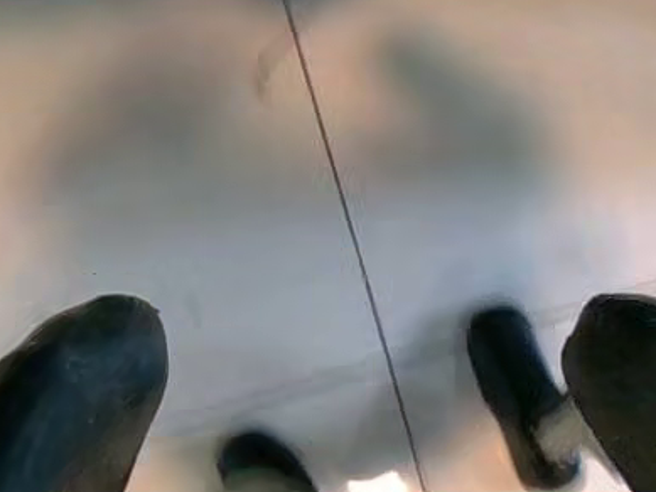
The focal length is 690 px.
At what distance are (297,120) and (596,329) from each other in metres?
0.569

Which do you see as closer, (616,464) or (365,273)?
(616,464)

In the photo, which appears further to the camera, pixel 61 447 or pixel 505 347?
pixel 505 347

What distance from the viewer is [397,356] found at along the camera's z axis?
629 millimetres

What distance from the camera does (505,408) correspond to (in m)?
0.609

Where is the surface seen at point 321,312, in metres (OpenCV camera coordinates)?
(-0.005, 0.061, 0.621)

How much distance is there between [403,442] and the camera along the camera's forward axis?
61.8 centimetres

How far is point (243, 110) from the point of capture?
64.0cm

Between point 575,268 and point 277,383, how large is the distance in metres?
0.314

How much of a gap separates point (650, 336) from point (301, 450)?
555 mm

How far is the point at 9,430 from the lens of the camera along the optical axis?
63mm

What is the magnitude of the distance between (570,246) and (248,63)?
0.360 m

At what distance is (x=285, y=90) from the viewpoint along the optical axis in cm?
65.0

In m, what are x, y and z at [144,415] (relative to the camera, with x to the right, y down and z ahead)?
(-0.025, 0.023, 0.092)

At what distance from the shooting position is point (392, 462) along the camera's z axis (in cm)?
61.3

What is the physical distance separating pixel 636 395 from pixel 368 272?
55.0 centimetres

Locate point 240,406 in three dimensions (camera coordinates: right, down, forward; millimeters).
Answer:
(-78, 144, 602)

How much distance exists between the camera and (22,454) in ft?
0.203

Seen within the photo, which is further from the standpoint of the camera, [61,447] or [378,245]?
[378,245]

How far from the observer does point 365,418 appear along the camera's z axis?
618 mm

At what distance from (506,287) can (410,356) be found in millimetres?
117
